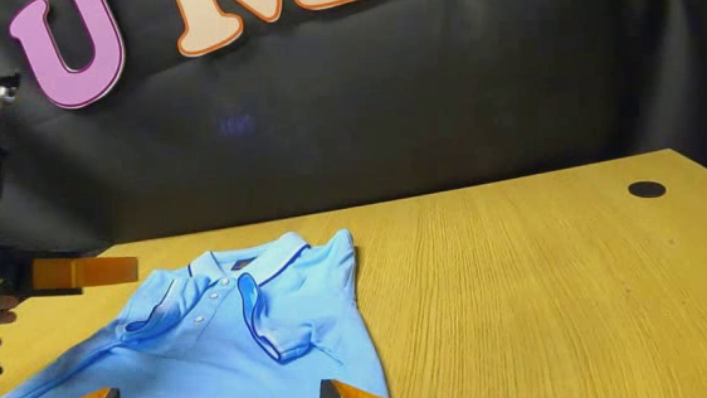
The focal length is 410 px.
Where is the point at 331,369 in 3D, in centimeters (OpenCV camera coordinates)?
(-0.9, 14.7, 28.4)

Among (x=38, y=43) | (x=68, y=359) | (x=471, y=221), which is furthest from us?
(x=38, y=43)

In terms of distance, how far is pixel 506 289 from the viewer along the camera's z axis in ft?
1.13

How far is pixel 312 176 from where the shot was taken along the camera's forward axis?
0.66m

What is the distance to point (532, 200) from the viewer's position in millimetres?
517

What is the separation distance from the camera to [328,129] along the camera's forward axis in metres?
0.62

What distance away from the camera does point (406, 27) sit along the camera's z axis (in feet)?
1.81

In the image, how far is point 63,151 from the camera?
65.8 cm

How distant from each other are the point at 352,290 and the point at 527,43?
485mm

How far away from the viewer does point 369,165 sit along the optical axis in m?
0.64

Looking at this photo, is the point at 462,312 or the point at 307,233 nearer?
the point at 462,312

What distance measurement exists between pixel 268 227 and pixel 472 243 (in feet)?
1.17

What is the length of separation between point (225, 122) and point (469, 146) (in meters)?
0.40

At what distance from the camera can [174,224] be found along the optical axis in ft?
2.34

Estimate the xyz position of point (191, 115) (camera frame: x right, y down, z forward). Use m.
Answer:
(-0.267, -0.166, 0.628)

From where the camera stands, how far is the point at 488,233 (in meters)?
0.46

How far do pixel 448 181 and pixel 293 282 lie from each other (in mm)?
331

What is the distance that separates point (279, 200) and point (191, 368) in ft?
1.35

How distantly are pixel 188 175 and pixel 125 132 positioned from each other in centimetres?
15.6

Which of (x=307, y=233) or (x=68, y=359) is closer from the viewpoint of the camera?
(x=68, y=359)

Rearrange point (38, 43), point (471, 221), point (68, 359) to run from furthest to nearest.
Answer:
point (38, 43) → point (471, 221) → point (68, 359)

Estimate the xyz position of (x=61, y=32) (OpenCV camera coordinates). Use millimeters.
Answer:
(-524, -389, 556)

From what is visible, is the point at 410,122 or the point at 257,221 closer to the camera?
the point at 410,122
